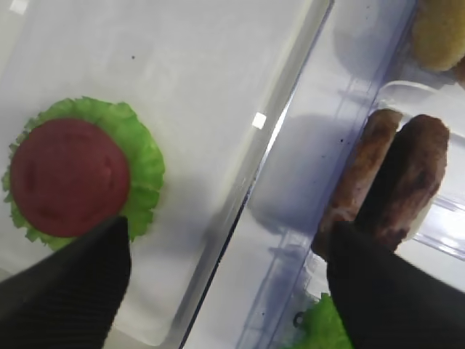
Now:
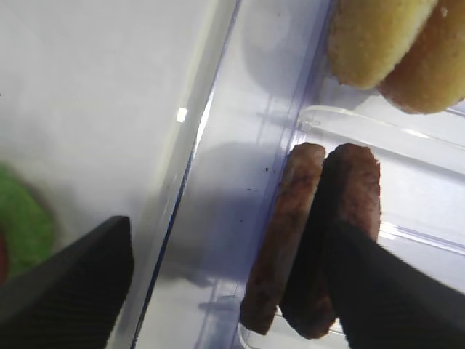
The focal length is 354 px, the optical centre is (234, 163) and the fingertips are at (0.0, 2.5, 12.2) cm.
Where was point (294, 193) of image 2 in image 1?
[374, 140]
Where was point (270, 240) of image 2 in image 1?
[350, 175]
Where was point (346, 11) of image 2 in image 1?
[433, 0]
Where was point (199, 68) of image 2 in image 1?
[293, 47]
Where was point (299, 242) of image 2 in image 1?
[374, 180]
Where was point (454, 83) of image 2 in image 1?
out of view
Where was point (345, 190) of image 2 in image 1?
[417, 145]
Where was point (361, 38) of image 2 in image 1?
[444, 23]
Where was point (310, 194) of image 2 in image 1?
[387, 142]
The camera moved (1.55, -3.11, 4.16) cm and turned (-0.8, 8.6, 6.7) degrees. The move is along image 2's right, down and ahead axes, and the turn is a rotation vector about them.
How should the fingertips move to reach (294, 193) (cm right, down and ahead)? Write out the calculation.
Match in image 1: (374, 140)
Lens distortion: small
Without the rotation = (374, 140) rotated by (0.8, -8.6, -6.7) degrees = (312, 124)
Parallax in y = 124 - 193 = -69 px
Pixels from centre = 124 - 163 = -39 px
Depth = (focal length · move down - pixels from centre · move ahead) / parallax = (354 · (-3.11) - (-39) · 4.16) / (-69) = (-1100.94 - (-162.24)) / (-69) = -938.7 / (-69) = 13.6 cm
Right of the camera = (x - centre x) · depth / focal length = (294 - 234) · 13.6 / 354 = 2.3 cm
Down from the camera = (y - centre y) · depth / focal length = (193 - 163) · 13.6 / 354 = 1.2 cm
From the fingertips = (right, down, depth) - fingertips = (2.3, 1.2, 13.6) - (0.0, 2.5, 12.2) = (2.3, -1.3, 1.4) cm
Is that point where the fingertips would close? no
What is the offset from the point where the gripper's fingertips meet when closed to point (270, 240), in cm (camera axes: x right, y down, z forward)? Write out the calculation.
Match in image 1: (350, 175)
Lens distortion: small
Without the rotation = (350, 175) rotated by (0.8, -8.6, -6.7) degrees = (294, 160)
Parallax in y = 160 - 240 = -80 px
Pixels from centre = 160 - 163 = -3 px
Depth = (focal length · move down - pixels from centre · move ahead) / parallax = (354 · (-3.11) - (-3) · 4.16) / (-80) = (-1100.94 - (-12.48)) / (-80) = -1088.46 / (-80) = 13.6 cm
Right of the camera = (x - centre x) · depth / focal length = (270 - 234) · 13.6 / 354 = 1.4 cm
Down from the camera = (y - centre y) · depth / focal length = (240 - 163) · 13.6 / 354 = 3.0 cm
From the fingertips = (right, down, depth) - fingertips = (1.4, 3.0, 13.6) - (0.0, 2.5, 12.2) = (1.4, 0.5, 1.4) cm
Is that point where the fingertips would close? maybe
